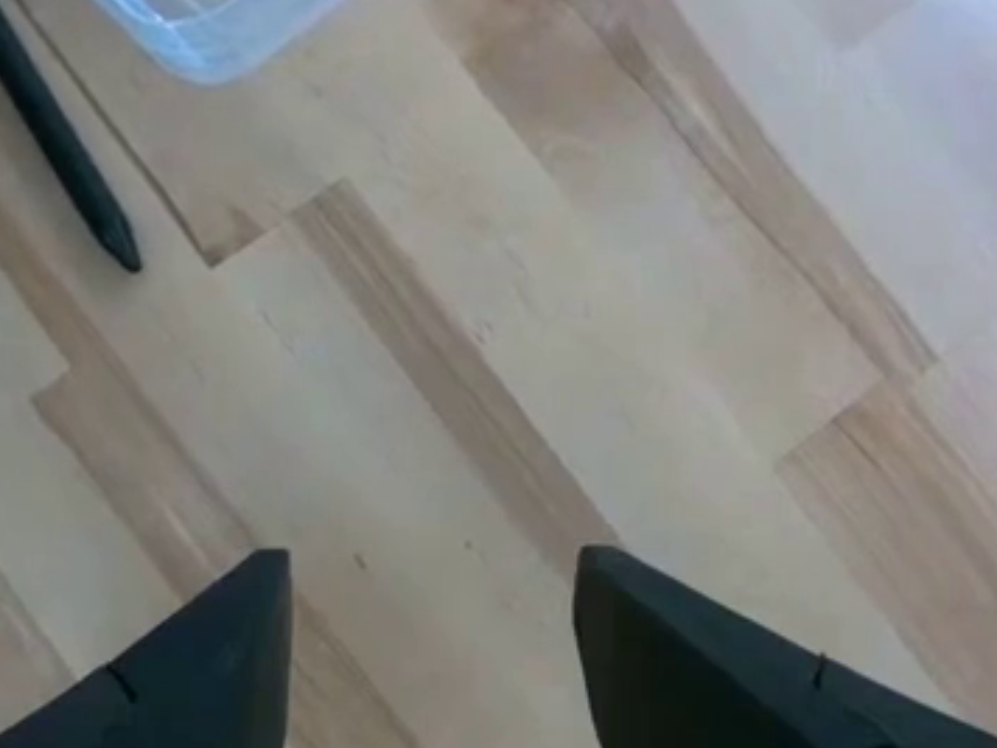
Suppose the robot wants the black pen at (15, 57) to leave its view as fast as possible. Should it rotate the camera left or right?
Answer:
right
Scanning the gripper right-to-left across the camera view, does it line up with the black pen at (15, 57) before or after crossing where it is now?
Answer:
after
